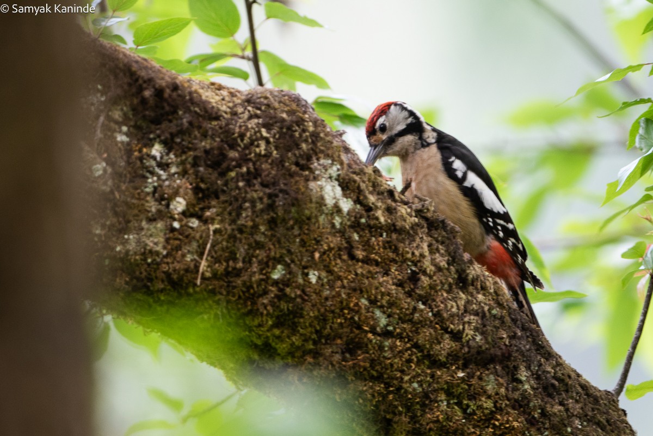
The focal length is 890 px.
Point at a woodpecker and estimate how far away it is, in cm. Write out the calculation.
Location: (453, 192)
Opposite edges: (381, 105), (537, 325)
Size in the image = sqrt((537 - 381)^2 + (325 - 105)^2) = 270 px
True size ≈ 22.2 cm
Depth = focal length * true size / size in the image = 890 * 22.2 / 270 = 73.2 cm
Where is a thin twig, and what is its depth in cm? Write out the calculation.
Location: (205, 254)
Opposite edges: (197, 285), (213, 225)
Size in the image = sqrt((213 - 197)^2 + (285 - 225)^2) = 62 px
True size ≈ 3.5 cm
Depth = focal length * true size / size in the image = 890 * 3.5 / 62 = 50.2 cm
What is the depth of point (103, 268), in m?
0.493
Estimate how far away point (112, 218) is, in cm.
49.6
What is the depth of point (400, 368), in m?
0.528
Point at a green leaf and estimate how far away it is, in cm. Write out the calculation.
Location: (610, 78)
Opposite edges: (565, 100), (650, 63)
Size in the image = sqrt((650 - 565)^2 + (100 - 63)^2) = 93 px
True size ≈ 5.4 cm
Depth = focal length * true size / size in the image = 890 * 5.4 / 93 = 51.7 cm
